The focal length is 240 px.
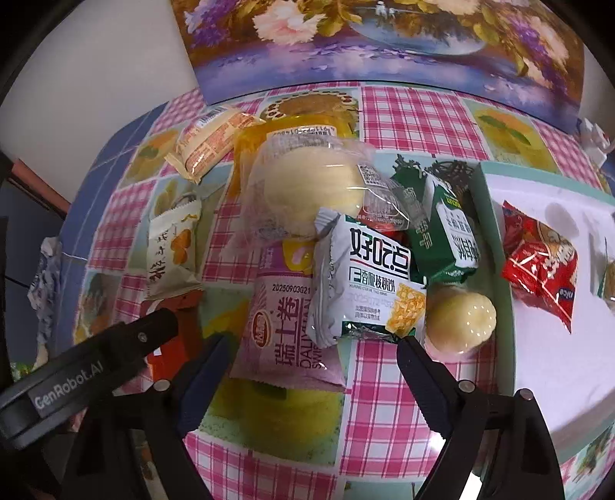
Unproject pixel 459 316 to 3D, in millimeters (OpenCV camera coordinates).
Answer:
(72, 22, 98)

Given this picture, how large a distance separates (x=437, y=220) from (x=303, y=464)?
16.8 cm

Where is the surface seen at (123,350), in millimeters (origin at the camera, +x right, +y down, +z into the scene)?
(-79, 34, 72)

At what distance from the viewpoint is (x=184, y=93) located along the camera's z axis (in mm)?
330

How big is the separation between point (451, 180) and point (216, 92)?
0.331 metres

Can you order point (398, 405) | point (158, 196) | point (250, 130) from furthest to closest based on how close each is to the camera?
point (158, 196), point (250, 130), point (398, 405)

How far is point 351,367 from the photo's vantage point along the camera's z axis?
13.2cm

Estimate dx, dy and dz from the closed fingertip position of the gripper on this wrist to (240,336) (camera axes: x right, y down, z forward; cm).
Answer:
(-4.9, 0.8, 2.3)

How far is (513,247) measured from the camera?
11.0cm

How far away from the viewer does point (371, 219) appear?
0.116m

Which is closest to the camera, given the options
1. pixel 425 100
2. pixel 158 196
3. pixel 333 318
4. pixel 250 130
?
pixel 333 318

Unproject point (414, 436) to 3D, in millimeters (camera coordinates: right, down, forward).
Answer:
(63, 102, 109)

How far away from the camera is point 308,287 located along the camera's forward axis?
116mm

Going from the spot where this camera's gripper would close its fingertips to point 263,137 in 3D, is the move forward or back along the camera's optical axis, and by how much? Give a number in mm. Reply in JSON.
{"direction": "forward", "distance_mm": 21}

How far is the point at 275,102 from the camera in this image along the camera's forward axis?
0.231 metres

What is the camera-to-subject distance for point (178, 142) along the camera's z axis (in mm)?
185

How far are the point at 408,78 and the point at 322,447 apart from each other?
1.223 ft

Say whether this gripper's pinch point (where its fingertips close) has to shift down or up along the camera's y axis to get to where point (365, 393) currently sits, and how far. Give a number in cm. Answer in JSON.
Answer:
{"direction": "down", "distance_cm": 3.6}

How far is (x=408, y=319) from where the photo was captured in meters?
0.108

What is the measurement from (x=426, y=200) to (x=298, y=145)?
0.077 meters

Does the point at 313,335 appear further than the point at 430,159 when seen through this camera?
No

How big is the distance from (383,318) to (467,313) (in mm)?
44

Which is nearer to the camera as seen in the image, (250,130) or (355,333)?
(355,333)

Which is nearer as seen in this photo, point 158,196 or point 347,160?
point 347,160

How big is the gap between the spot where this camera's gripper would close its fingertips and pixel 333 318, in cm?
3.8

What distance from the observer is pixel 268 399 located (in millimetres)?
135
